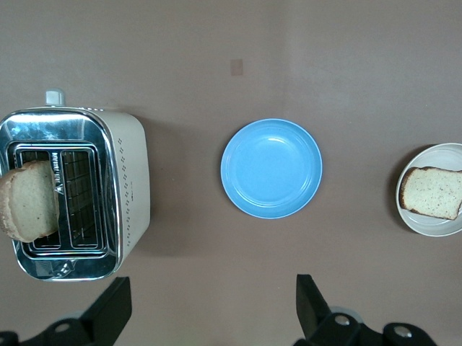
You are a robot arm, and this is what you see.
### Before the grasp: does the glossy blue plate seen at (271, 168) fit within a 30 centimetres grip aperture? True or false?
True.

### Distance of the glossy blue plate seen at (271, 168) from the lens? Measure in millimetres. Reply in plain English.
Measured from the camera, the glossy blue plate seen at (271, 168) is 561 millimetres away.

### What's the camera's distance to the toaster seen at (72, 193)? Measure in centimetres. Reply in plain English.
Measured from the camera, the toaster seen at (72, 193) is 39.2 centimetres away.

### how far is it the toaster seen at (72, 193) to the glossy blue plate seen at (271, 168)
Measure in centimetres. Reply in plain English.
The direct distance between the toaster seen at (72, 193) and the glossy blue plate seen at (271, 168) works out to 34.9 centimetres.

